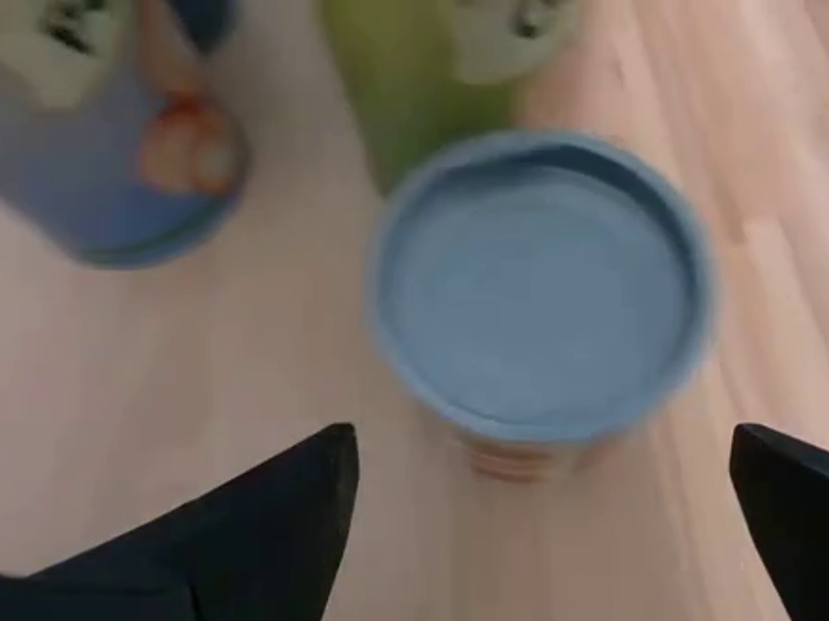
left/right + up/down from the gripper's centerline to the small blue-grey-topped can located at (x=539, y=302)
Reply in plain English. It needs 2 millimetres to the left and 22 millimetres up.
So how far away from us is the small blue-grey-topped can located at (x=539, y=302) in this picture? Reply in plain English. That's 116 millimetres.
